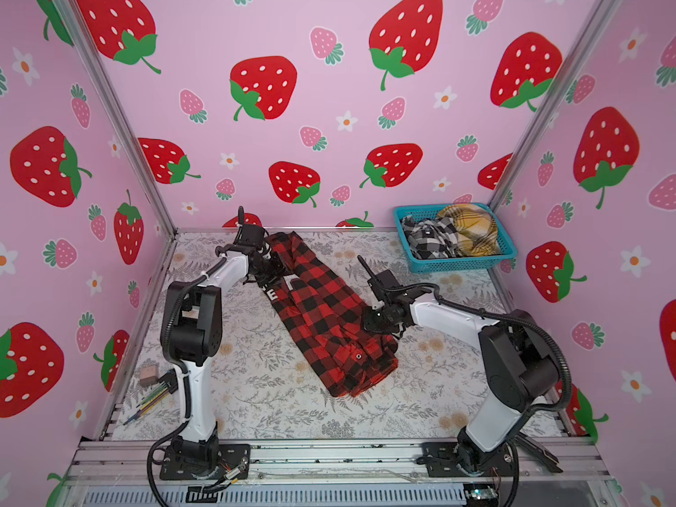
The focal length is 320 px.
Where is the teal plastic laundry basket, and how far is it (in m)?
(437, 237), 1.086 m
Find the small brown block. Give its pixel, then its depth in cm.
(148, 374), 86.4 cm
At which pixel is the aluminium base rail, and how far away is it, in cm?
(98, 473), 74.1 cm
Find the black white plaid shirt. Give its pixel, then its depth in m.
(428, 238), 1.071 m
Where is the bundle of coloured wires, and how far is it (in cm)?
(150, 402), 82.9 cm
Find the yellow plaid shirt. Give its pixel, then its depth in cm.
(476, 230), 108.8 cm
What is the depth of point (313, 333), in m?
0.953
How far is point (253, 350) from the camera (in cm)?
93.0
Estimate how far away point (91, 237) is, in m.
0.829
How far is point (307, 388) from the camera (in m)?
0.866
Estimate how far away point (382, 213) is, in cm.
122.8
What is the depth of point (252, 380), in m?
0.880
